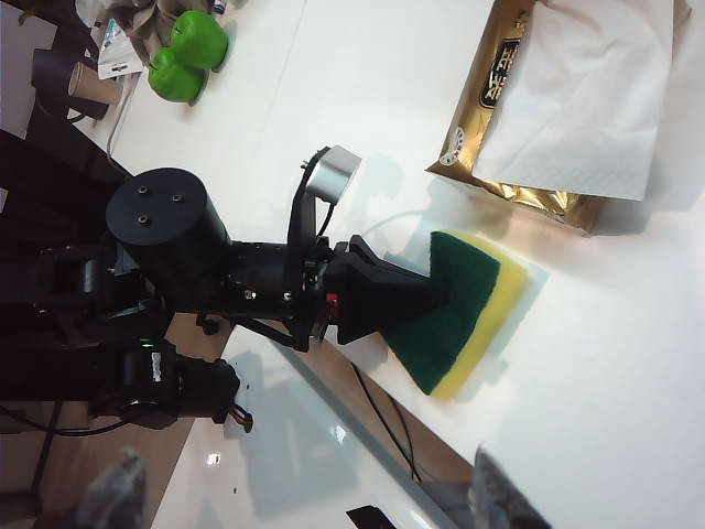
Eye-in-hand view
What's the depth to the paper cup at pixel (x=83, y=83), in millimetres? Maybe 1215 millimetres.
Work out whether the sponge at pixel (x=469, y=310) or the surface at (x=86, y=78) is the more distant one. The surface at (x=86, y=78), by depth.
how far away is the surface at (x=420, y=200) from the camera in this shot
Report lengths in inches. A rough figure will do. 16 inches or so.
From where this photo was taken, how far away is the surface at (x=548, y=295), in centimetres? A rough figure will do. I'd estimate 31 centimetres.
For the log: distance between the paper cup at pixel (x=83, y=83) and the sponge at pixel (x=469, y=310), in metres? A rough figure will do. The distance is about 1.25 metres.
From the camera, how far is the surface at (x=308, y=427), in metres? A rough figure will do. Estimated at 0.46 metres.
